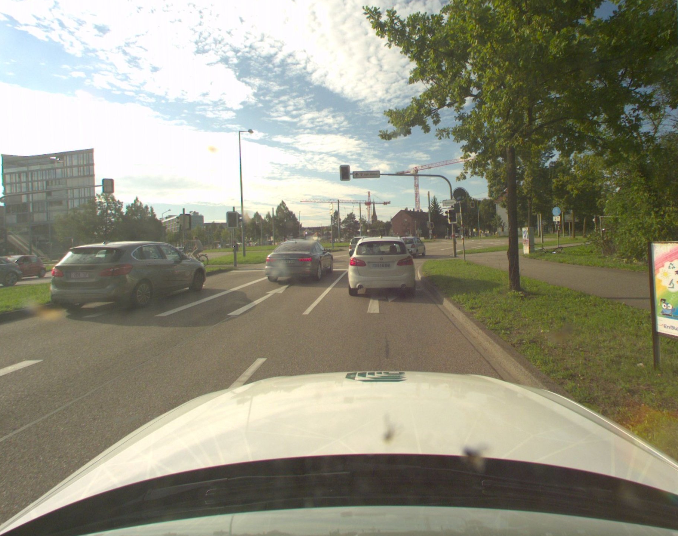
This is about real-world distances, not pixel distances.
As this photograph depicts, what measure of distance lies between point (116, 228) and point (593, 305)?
81.4 meters

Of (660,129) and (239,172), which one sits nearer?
(660,129)

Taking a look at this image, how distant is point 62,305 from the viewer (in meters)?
8.69

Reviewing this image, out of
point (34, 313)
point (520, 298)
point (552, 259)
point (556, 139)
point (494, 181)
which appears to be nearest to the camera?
point (520, 298)

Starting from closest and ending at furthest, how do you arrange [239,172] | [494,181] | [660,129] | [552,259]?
[660,129], [552,259], [239,172], [494,181]

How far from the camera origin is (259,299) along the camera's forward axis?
960 cm

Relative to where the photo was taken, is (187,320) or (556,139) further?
(556,139)

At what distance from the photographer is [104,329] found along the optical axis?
293 inches

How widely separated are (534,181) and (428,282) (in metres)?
22.0

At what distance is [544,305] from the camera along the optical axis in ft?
20.8

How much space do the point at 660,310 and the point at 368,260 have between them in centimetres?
622

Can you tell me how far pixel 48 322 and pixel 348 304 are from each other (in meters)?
5.98

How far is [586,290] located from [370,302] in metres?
4.82

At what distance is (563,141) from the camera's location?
7771 mm

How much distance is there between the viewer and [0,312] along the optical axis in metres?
8.12

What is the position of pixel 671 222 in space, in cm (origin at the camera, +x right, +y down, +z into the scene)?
(904, -120, 897)

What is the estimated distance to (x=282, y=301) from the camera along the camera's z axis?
30.2 ft

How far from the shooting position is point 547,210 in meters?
31.7

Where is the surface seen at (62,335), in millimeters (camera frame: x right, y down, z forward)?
(-4618, 1084, 6715)

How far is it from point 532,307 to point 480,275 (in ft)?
16.8

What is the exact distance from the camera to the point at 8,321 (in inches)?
315

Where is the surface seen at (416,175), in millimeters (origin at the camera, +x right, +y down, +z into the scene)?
(5129, -5948, 22800)
